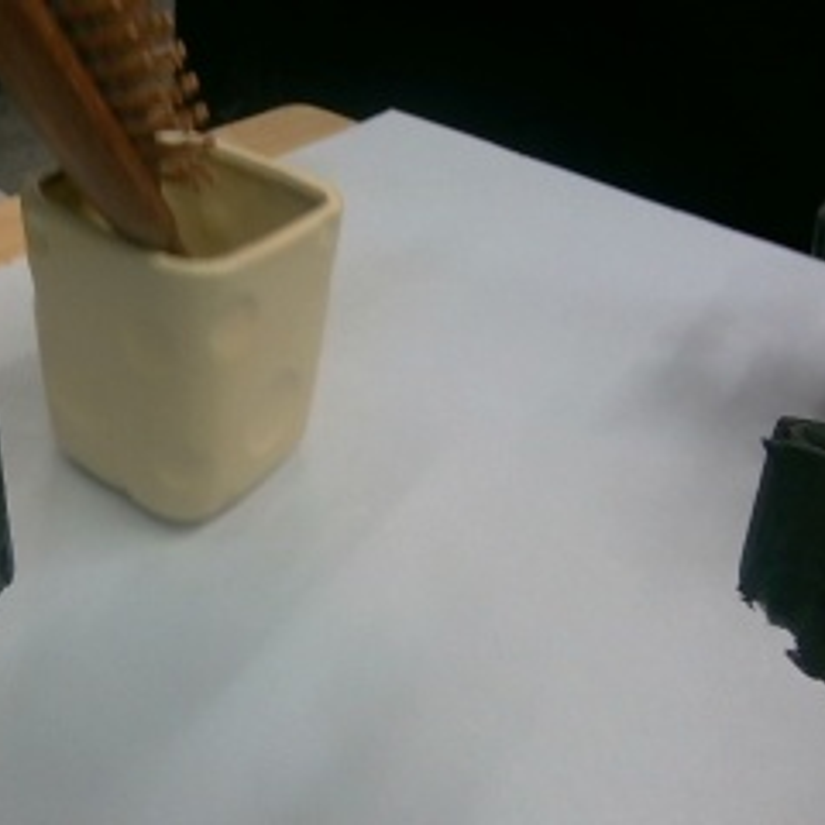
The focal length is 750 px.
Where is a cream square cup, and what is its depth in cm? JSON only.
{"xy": [177, 335], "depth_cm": 21.3}
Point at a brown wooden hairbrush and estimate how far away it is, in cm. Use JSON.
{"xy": [84, 56], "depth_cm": 16.6}
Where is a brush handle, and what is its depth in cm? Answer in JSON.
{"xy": [39, 77], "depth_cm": 16.0}
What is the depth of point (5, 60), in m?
0.159
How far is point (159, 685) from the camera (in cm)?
22.6
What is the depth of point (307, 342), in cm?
26.2
